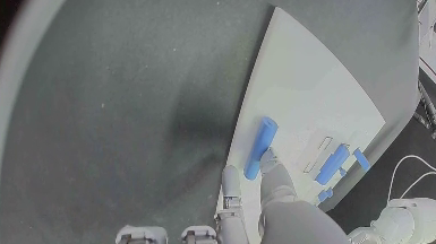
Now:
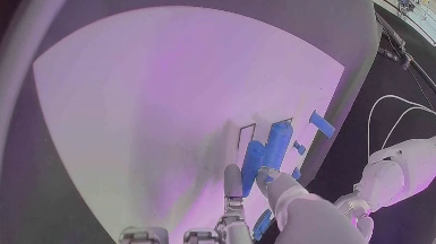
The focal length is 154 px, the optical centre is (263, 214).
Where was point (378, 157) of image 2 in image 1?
[396, 204]
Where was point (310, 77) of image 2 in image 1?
[364, 121]
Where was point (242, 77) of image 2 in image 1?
[335, 105]
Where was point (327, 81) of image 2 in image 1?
[372, 128]
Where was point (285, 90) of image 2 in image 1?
[349, 124]
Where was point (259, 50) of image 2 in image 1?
[348, 93]
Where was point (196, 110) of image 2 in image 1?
[311, 110]
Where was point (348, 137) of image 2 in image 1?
[372, 181]
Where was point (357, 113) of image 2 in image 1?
[384, 163]
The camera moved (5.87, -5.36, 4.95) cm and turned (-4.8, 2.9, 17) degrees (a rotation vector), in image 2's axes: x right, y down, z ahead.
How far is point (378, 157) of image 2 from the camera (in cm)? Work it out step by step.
Match in image 1: (396, 204)
Lens distortion: too large to triangulate
Estimated depth ≈ 32.6 cm
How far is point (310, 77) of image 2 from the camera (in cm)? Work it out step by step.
Match in image 1: (364, 121)
Lens distortion: too large to triangulate
Estimated depth ≈ 16.7 cm
